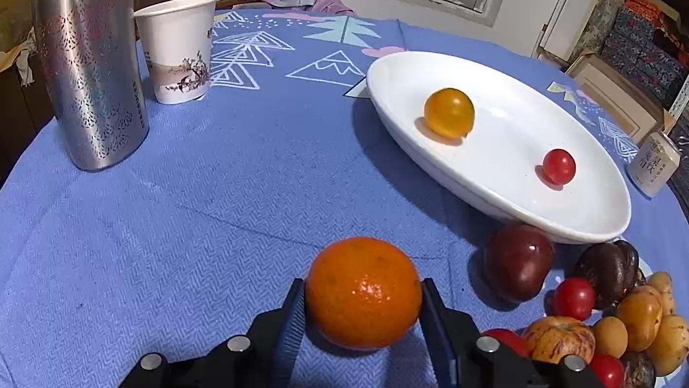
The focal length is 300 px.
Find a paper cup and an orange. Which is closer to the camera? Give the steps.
Paper cup: pixel (177, 48), depth ≈ 17.1 cm
Orange: pixel (364, 291), depth ≈ 9.6 cm
Compare the depths: 9.6 < 17.1
Closer to the camera: orange
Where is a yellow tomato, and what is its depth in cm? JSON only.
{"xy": [449, 113], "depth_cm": 20.2}
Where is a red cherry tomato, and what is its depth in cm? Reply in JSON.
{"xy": [559, 166], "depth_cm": 20.2}
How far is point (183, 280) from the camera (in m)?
0.119
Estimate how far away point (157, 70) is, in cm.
17.9
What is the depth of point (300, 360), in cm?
11.0
